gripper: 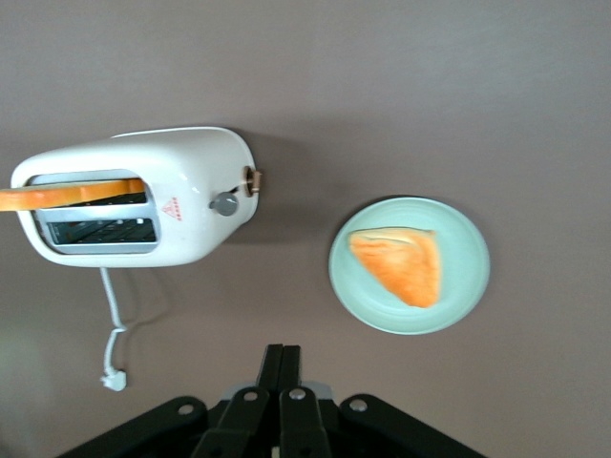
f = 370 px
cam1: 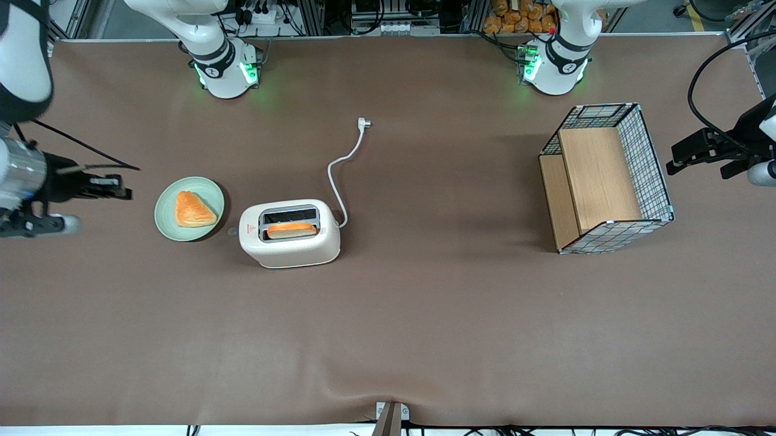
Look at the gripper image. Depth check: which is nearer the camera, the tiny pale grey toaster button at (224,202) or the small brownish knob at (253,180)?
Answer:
the tiny pale grey toaster button
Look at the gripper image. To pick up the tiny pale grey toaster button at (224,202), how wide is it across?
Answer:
approx. 23 mm
